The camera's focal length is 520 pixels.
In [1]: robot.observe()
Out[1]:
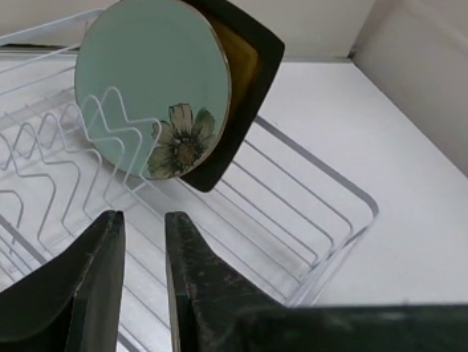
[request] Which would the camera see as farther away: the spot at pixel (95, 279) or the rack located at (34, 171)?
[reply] the rack located at (34, 171)
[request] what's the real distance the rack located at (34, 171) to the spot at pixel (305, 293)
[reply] 320 mm
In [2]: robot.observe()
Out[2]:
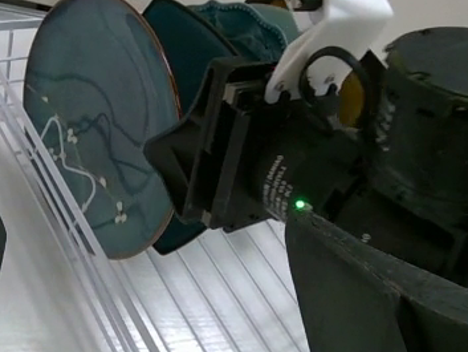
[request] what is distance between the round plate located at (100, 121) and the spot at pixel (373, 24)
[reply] 224 mm
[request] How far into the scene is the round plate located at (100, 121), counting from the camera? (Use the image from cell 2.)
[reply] 394 mm
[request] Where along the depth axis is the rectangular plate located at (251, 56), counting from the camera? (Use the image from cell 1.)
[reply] 494 mm
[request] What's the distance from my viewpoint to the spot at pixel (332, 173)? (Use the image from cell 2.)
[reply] 241 mm
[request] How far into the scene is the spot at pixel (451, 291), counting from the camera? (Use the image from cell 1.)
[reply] 668 mm
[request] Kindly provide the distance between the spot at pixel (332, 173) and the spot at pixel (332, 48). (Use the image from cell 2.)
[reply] 58 mm
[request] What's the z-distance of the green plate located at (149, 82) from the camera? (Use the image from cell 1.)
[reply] 539 mm
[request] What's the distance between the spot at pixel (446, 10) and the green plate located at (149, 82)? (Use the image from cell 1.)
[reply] 627 mm
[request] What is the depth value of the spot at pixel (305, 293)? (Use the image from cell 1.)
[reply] 562 mm
